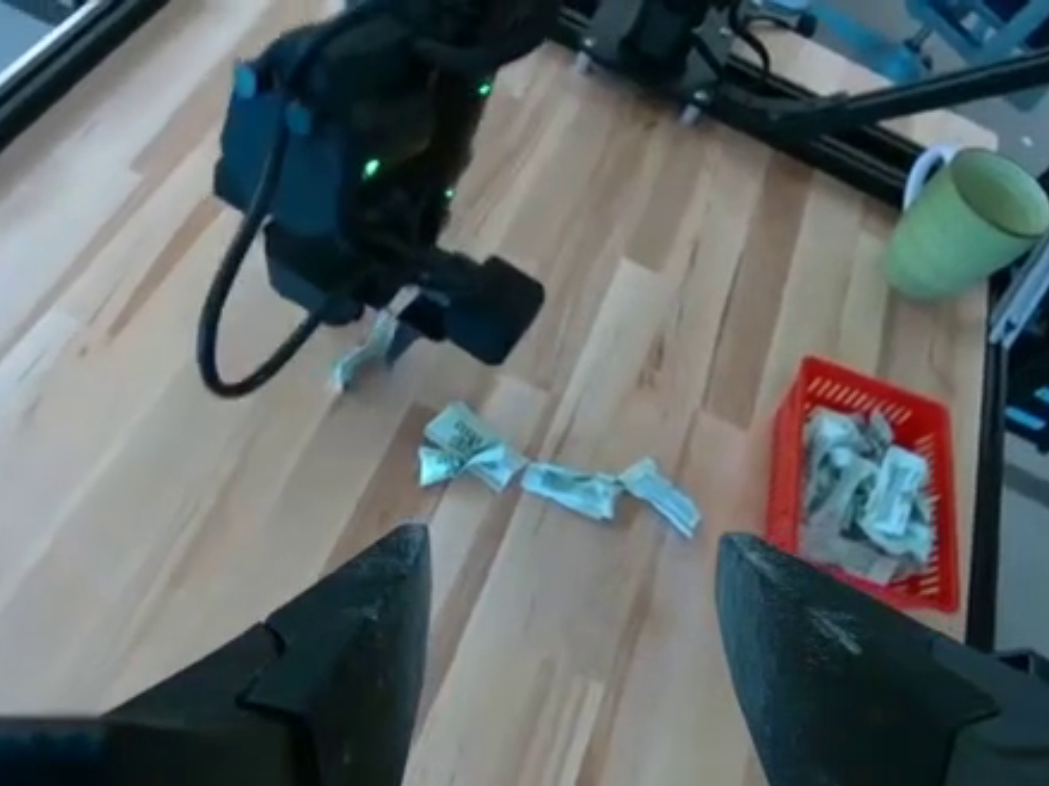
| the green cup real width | 0.096 metres |
